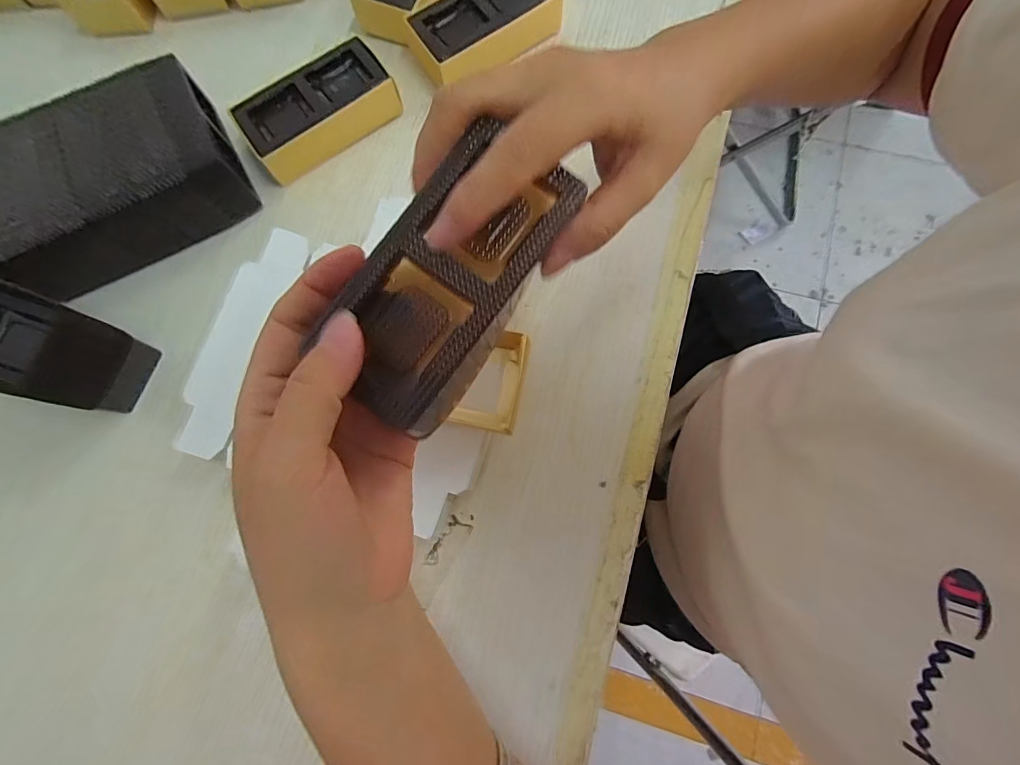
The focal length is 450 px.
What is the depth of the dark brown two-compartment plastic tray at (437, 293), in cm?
15.7
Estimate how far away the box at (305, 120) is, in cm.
34.0
